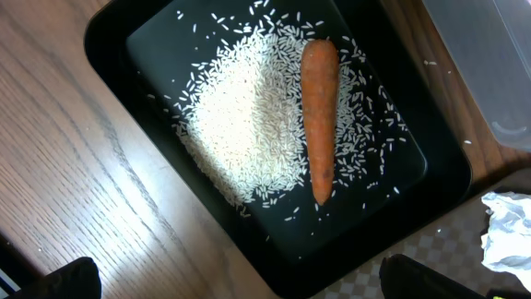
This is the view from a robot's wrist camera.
### Horizontal direction for moving the shallow black bin at (116, 55) to the orange carrot? (left/right)
Format: JSON
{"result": "right"}

### The orange carrot won't move. To reach it, does the shallow black bin at (116, 55) go up or down in the image? Format: JSON
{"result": "down"}

